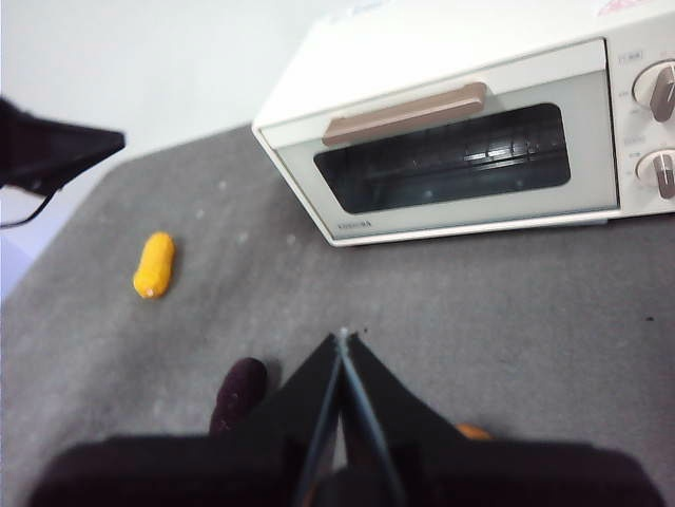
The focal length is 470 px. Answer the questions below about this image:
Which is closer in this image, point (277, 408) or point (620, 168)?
point (277, 408)

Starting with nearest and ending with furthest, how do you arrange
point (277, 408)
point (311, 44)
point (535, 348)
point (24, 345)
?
point (277, 408)
point (535, 348)
point (311, 44)
point (24, 345)

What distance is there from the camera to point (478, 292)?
46.6 centimetres

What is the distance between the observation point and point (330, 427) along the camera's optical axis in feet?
0.34

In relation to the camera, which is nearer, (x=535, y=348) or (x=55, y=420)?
(x=535, y=348)

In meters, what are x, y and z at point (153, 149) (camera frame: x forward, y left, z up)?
(1.070, 0.431, 0.229)

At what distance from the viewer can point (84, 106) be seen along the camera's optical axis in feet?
3.29

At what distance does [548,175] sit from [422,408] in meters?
0.37

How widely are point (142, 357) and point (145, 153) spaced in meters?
0.62

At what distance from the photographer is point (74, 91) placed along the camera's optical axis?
0.97m

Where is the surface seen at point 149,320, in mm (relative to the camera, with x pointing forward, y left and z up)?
(660, 272, -95)

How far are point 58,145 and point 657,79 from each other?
16.68 inches

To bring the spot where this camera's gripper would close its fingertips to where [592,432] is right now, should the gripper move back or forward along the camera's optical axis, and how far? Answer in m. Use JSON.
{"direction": "forward", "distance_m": 0.212}

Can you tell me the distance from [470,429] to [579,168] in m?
0.23

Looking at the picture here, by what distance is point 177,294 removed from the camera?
67.3 centimetres

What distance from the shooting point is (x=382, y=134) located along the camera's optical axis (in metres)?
0.42

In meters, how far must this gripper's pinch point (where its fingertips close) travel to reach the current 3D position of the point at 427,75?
0.29

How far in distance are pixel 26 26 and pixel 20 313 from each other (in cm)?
52.2

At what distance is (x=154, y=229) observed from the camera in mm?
825

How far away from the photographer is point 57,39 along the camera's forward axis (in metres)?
0.88

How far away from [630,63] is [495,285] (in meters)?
0.22

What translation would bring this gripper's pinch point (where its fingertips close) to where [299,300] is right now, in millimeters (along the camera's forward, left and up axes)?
(431, 56, -32)

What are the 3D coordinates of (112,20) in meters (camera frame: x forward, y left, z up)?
(0.833, 0.408, 0.403)

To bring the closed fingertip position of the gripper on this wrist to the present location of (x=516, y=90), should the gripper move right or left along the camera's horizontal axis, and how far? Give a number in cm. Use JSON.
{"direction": "right", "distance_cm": 12.7}

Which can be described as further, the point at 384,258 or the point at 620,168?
the point at 384,258

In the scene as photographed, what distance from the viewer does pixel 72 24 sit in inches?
33.57

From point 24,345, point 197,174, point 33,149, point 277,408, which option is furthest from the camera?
point 197,174
